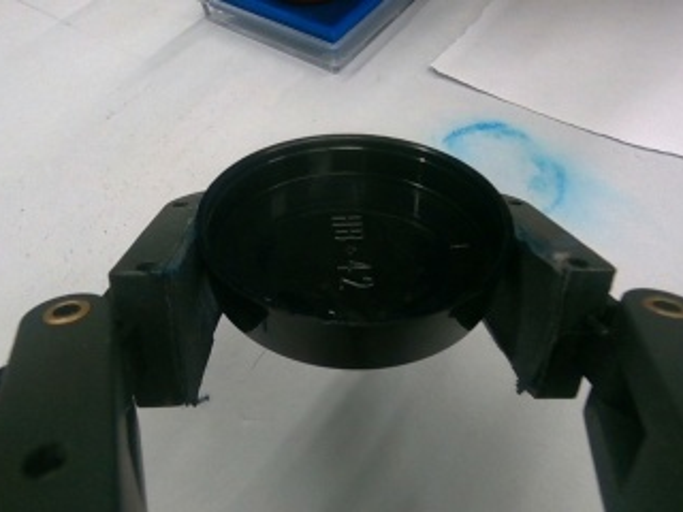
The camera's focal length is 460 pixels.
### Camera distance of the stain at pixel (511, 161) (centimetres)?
17.2 centimetres

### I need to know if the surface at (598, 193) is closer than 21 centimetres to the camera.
yes

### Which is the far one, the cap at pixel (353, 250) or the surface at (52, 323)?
the cap at pixel (353, 250)

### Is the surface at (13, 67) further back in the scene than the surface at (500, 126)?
yes

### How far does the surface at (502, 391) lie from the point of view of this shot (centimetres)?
13.0 centimetres

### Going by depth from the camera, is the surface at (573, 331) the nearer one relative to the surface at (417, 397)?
yes

